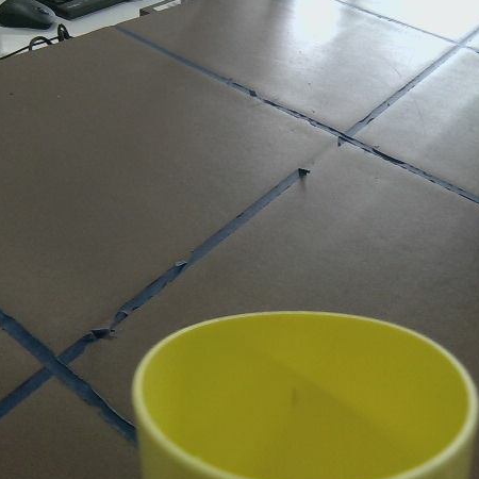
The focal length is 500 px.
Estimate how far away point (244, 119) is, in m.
0.580
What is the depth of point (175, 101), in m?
0.592
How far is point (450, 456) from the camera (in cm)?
10.9
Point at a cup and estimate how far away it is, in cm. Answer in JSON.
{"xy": [264, 401], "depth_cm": 16.6}
